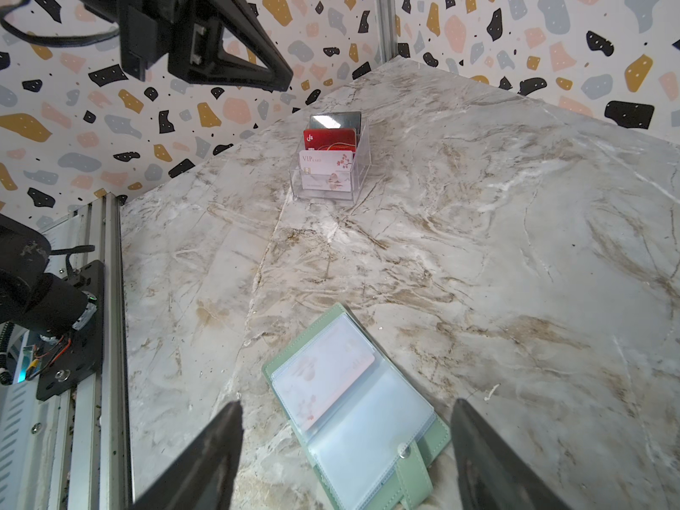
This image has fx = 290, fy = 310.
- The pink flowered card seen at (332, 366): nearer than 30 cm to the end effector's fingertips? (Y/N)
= Y.
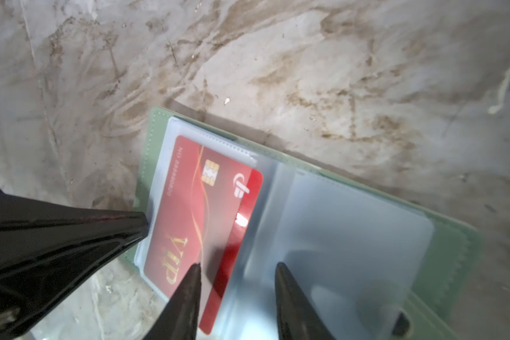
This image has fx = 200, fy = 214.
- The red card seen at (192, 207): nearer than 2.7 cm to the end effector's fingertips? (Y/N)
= N.
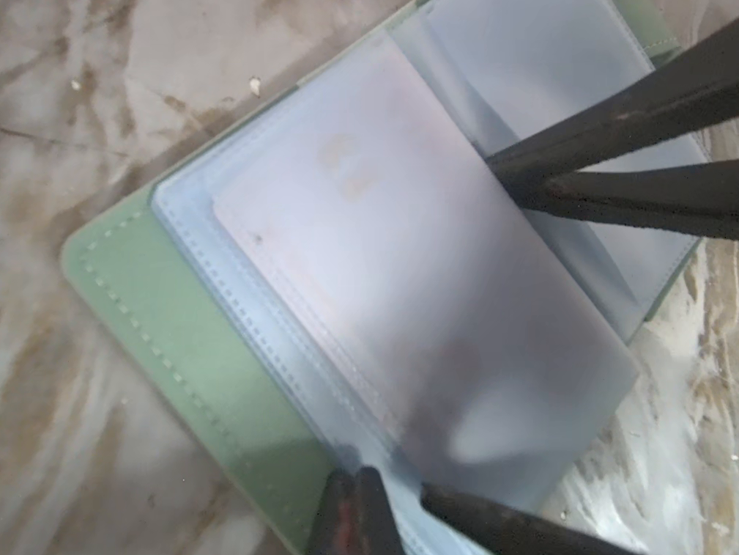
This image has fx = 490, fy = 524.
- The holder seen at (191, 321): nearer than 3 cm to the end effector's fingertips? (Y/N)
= N.
